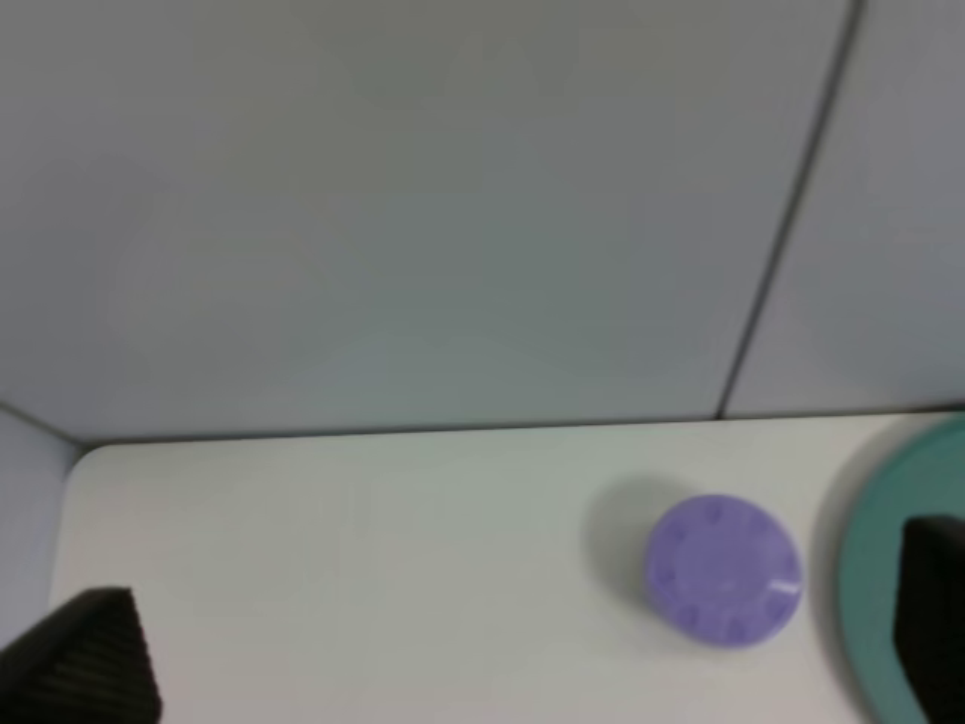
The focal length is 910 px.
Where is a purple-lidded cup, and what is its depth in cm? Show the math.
Position in the image: (721, 566)
Endpoints: (646, 570), (801, 570)
Apparent size = 801 − 646 = 155 px
Real size ≈ 7.2 cm
Distance = focal length × real size / apparent size = 910 × 7.2 / 155 = 42.3 cm
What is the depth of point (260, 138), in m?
0.288
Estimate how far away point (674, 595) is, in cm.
42.6
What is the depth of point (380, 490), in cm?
51.4
